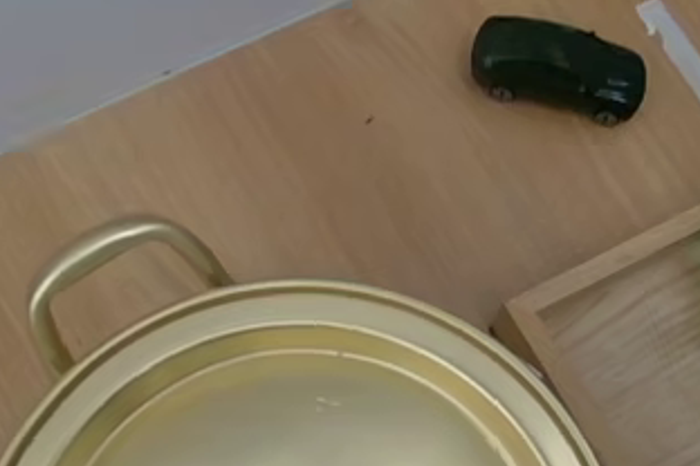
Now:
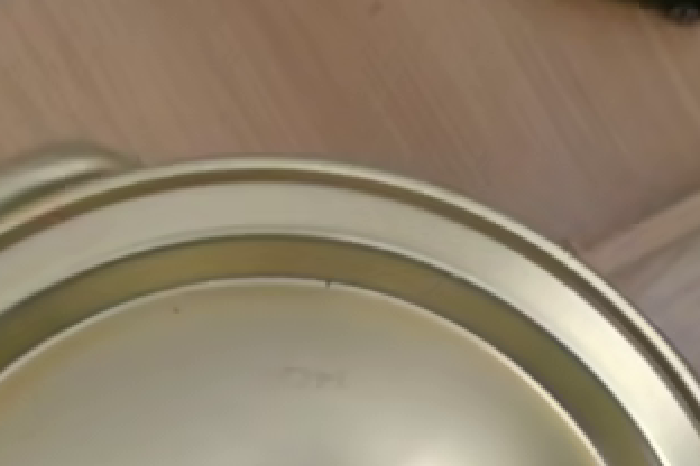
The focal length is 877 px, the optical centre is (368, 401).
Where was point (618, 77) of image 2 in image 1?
[555, 166]
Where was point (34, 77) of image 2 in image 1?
[115, 174]
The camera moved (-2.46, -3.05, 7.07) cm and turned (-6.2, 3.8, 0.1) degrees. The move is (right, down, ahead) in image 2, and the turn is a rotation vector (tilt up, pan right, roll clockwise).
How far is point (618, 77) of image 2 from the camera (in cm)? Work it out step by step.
In image 1: (555, 166)
Lens distortion: small
Without the rotation = (555, 166) rotated by (6.2, -3.8, -0.1) degrees = (500, 64)
Shift in x = 500 - 618 = -118 px
Pixels from centre = 500 - 368 = 132 px
Depth = (focal length * move right - pixels from centre * move ahead) / shift = (877 * (-2.46) - 132 * 7.07) / (-118) = (-2157.42 - 933.24) / (-118) = -3090.66 / (-118) = 26.2 cm
